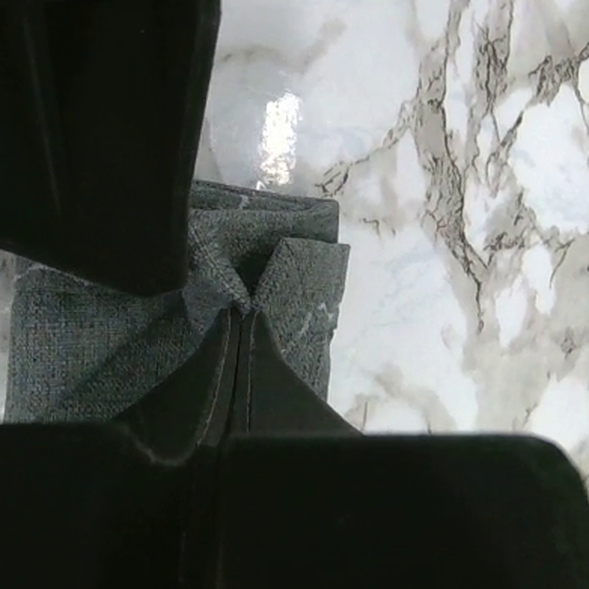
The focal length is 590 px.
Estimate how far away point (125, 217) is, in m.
0.114
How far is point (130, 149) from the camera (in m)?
0.104
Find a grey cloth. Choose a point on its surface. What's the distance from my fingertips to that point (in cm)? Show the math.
Where the fingertips would meet: pixel (245, 325), depth ≈ 14.9 cm
Grey cloth: pixel (91, 348), depth ≈ 17.0 cm
Ahead = object depth - fingertip depth = 17.0 - 14.9 = 2.1 cm
Right of the fingertips ≈ -4.5 cm
Down from the fingertips ≈ 0.9 cm
Straight-line distance = √(ahead² + right² + down²) = √(2.1² + (-4.5)² + 0.9²) = 5.0 cm
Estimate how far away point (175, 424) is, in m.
0.079
